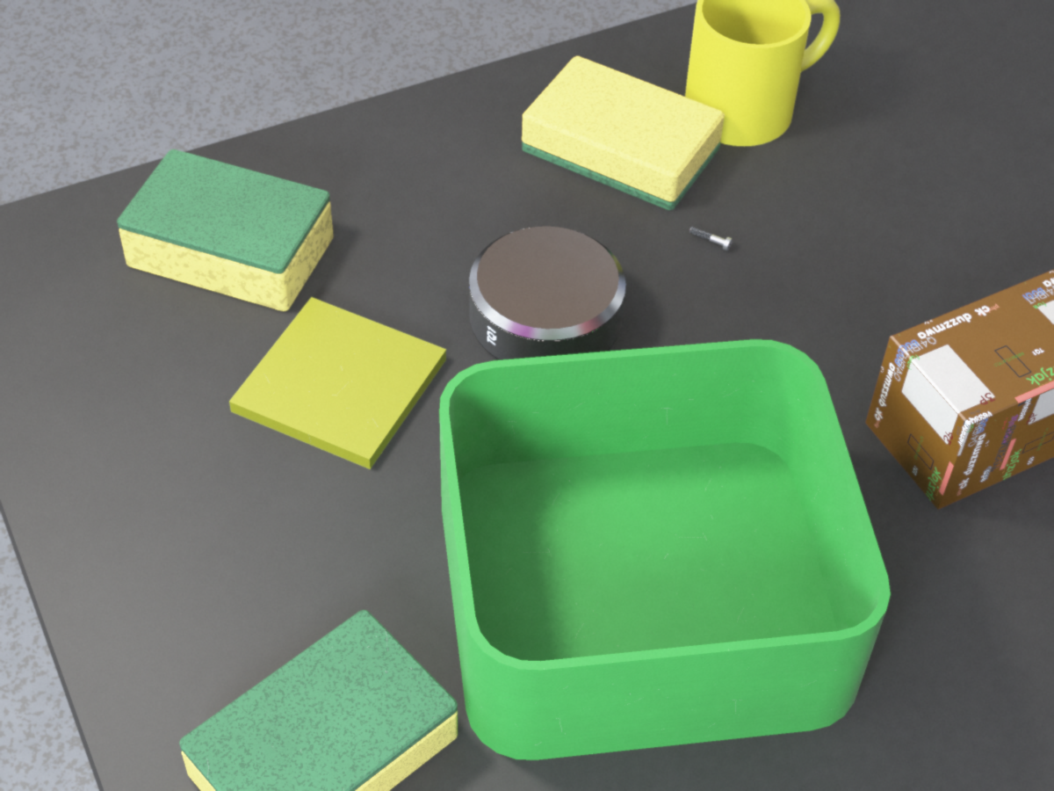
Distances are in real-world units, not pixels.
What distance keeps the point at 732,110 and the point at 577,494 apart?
290 mm

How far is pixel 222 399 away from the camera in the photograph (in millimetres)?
890

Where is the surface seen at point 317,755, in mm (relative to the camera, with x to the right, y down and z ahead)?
(-91, 156, 724)

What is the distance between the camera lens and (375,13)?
2.17 m

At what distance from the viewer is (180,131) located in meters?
2.01

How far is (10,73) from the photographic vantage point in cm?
207.5

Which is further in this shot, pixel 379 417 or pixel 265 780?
pixel 379 417

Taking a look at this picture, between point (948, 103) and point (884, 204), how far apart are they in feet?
0.35

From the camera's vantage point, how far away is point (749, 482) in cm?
85.9

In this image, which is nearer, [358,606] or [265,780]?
[265,780]

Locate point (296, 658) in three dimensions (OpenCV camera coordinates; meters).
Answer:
(-0.104, 0.119, 0.755)

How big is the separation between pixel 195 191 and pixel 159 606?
0.835 feet

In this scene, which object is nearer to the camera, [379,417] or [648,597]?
[648,597]

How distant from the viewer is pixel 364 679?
2.457 feet

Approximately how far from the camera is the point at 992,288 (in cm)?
95.6

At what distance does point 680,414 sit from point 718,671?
172mm

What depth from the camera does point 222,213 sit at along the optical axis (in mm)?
929
